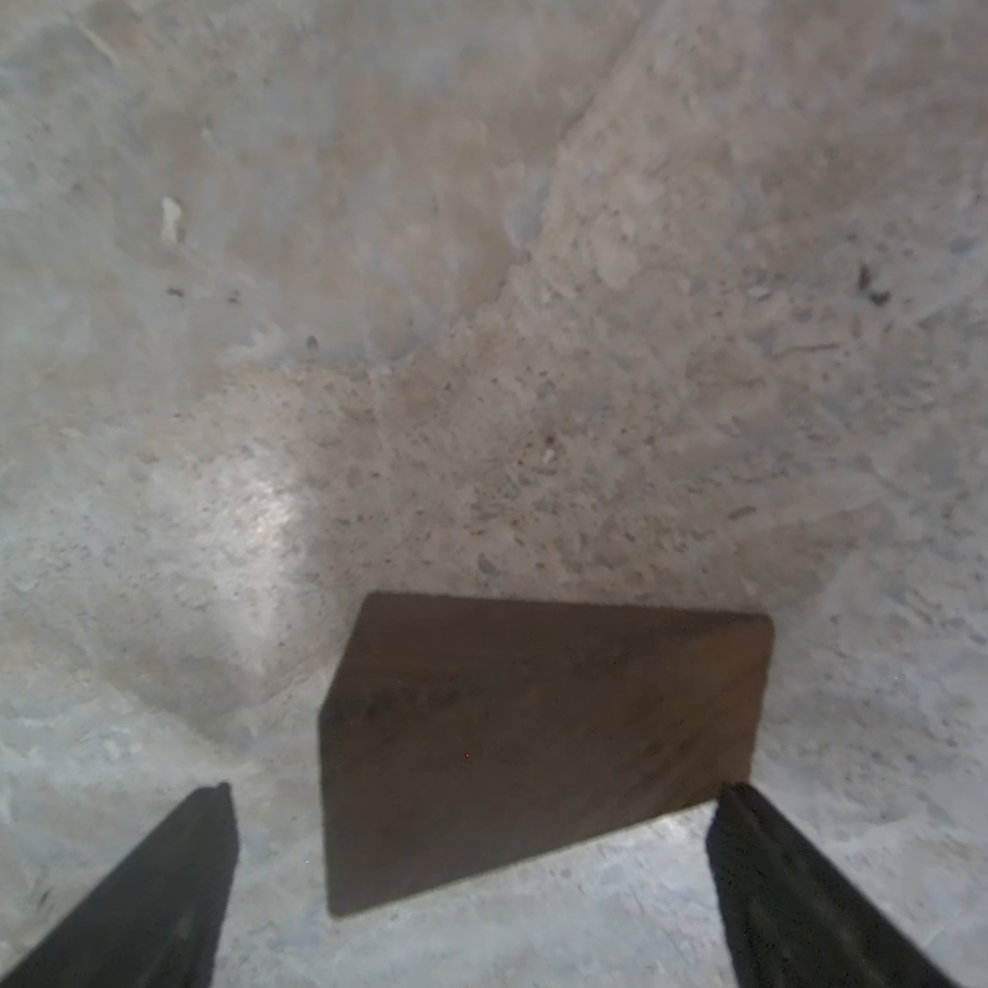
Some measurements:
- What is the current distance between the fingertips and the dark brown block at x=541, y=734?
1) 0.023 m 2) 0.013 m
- 1) 0.023 m
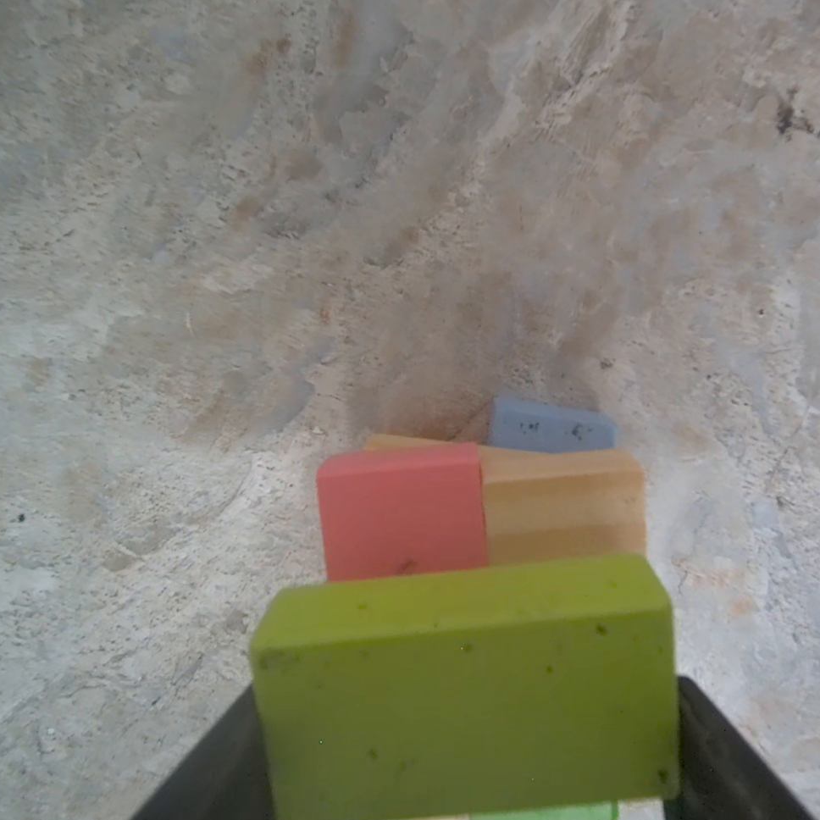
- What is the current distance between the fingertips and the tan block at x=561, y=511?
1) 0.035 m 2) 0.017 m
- 1) 0.035 m
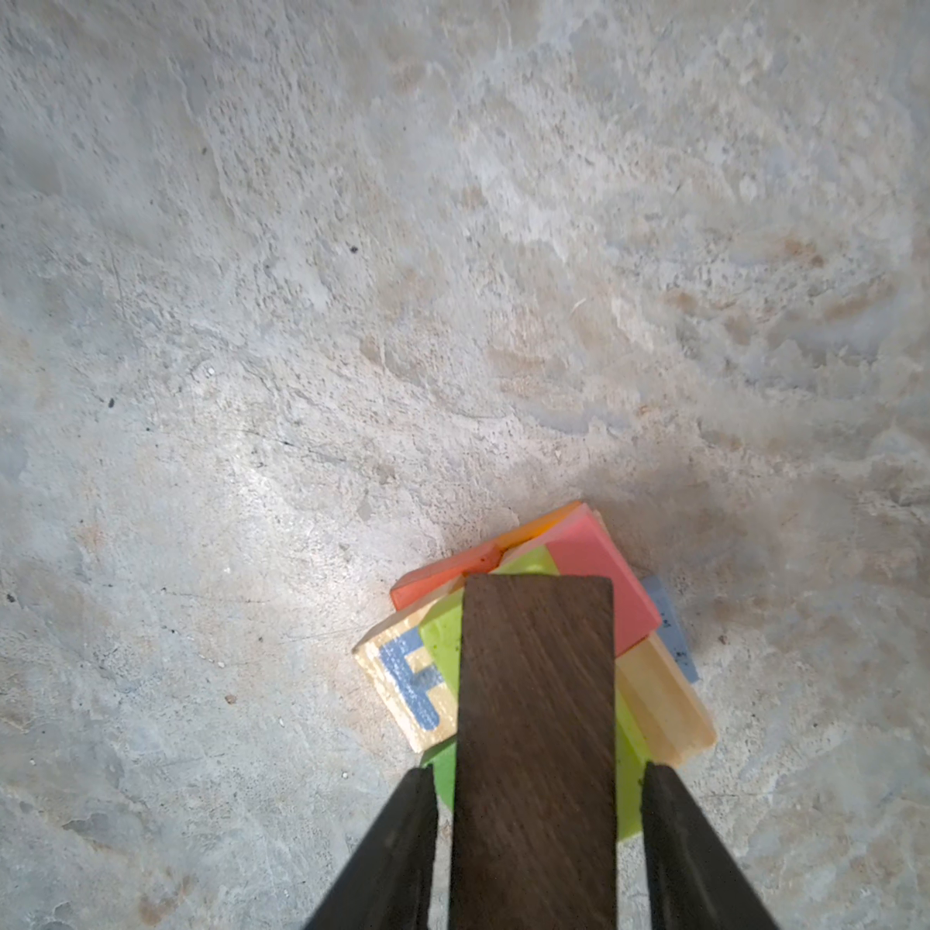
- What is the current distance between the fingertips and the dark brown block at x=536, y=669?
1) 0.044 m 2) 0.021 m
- 2) 0.021 m
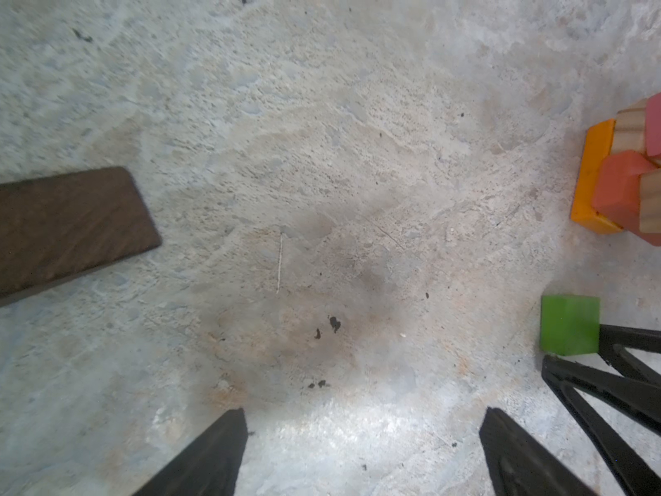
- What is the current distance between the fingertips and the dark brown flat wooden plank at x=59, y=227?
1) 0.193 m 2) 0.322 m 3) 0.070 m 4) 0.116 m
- 4) 0.116 m
